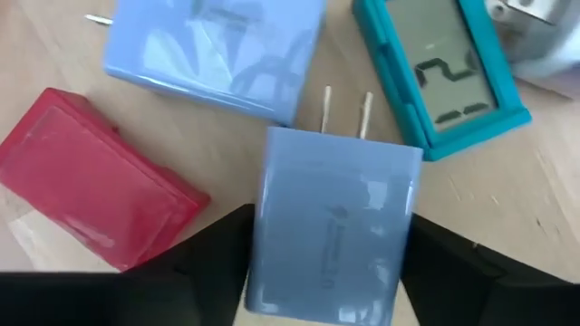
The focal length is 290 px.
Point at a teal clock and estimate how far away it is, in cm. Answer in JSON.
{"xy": [443, 73], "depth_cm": 9.3}
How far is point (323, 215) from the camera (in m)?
0.084
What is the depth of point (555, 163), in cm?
10.5
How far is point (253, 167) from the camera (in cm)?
10.5
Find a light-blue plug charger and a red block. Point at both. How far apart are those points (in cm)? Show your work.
Light-blue plug charger: at (331, 225), depth ≈ 8.4 cm
Red block: at (91, 177), depth ≈ 9.2 cm
Difference across the image ≈ 7.6 cm
Depth difference = 9.2 - 8.4 = 0.8 cm
Distance = √(difference across the image² + depth difference²) = √(7.6² + 0.8²) = 7.6 cm
